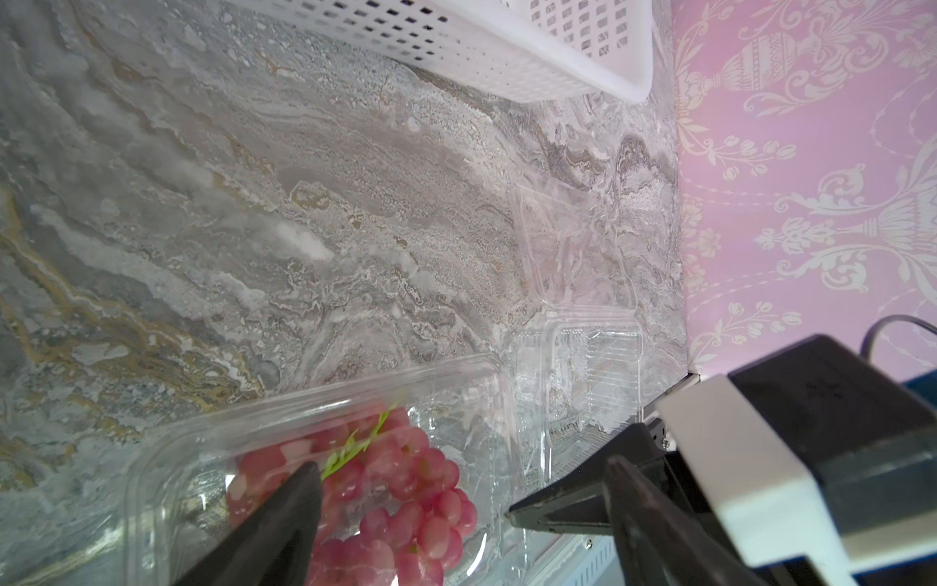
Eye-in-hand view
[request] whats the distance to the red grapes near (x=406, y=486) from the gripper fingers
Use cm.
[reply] 11.0 centimeters in a straight line.
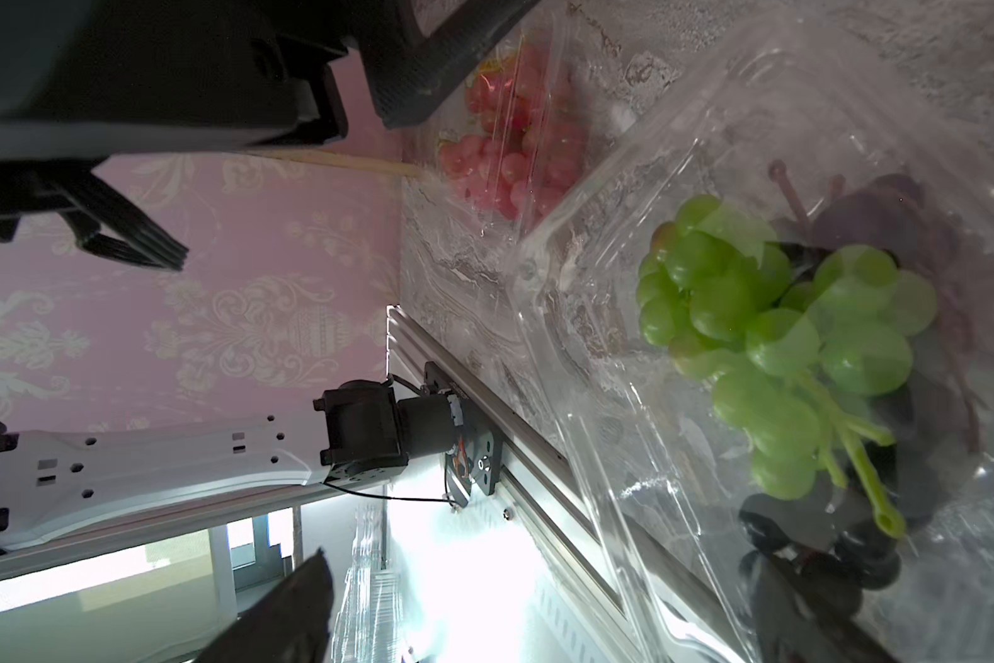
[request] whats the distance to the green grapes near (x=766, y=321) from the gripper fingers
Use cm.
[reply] 9.1 centimeters in a straight line.
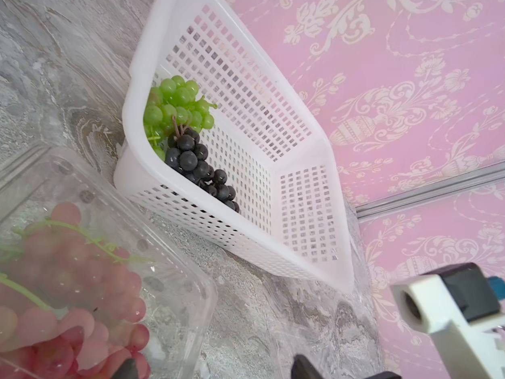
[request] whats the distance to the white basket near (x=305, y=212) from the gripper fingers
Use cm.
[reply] 38.4 centimeters in a straight line.
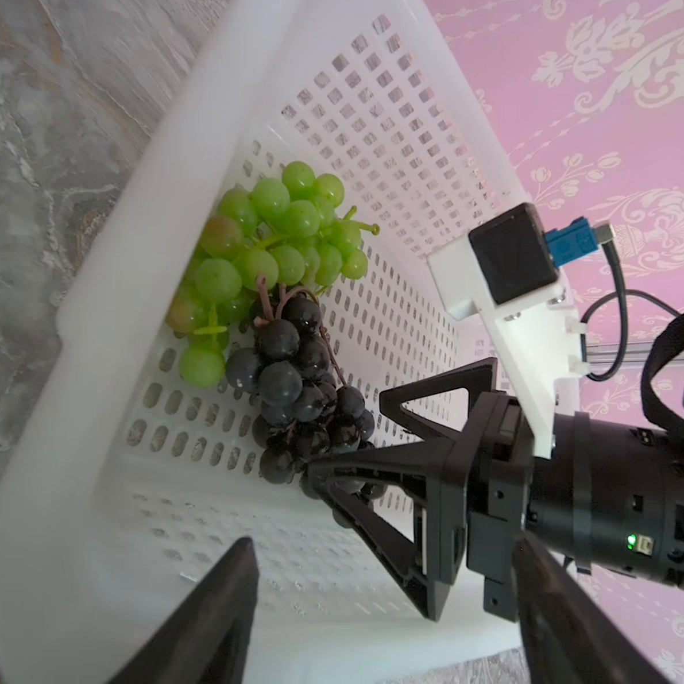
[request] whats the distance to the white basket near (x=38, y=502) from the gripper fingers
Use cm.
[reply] 7.1 centimeters in a straight line.
